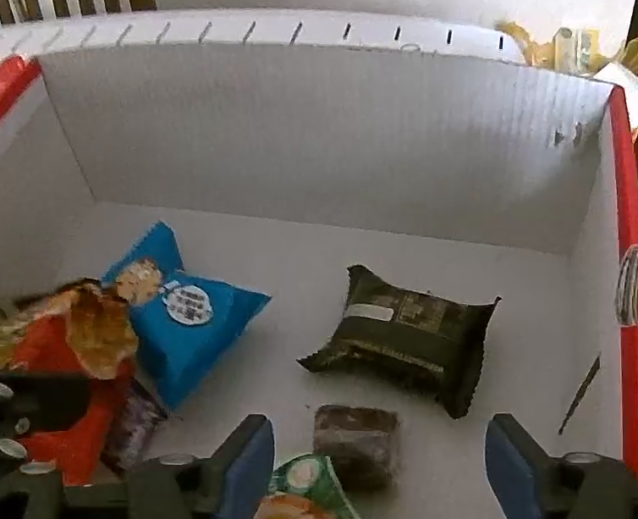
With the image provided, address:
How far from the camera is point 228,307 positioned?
27.1 cm

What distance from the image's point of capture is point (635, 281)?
6.74 inches

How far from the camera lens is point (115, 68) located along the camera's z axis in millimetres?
282

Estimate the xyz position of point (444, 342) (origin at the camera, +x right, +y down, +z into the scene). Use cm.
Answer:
(5.0, 3.3, 25.0)

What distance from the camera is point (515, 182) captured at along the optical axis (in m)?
0.273

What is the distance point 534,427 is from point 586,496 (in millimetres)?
178

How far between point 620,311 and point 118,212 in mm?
276

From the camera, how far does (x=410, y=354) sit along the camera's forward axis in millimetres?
250

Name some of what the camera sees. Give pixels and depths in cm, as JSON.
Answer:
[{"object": "white cardboard box", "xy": [320, 154], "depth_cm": 29.2}, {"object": "blue packet", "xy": [184, 306], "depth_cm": 26.7}, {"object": "brown cube", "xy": [356, 440], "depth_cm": 22.6}, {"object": "dark green packet", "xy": [400, 335], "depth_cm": 25.3}]

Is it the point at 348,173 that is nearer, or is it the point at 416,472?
the point at 416,472

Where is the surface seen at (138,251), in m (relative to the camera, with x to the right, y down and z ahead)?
(-0.087, -0.004, 0.297)

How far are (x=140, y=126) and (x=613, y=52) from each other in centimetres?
108.1

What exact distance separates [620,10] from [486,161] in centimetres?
99.1

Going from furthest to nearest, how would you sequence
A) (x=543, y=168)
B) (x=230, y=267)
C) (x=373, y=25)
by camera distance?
(x=373, y=25) > (x=230, y=267) > (x=543, y=168)

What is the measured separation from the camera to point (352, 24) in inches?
17.95

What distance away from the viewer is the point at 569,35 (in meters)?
1.079

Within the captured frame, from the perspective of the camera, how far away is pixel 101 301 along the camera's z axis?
241 mm

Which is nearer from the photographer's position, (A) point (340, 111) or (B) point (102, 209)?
(A) point (340, 111)
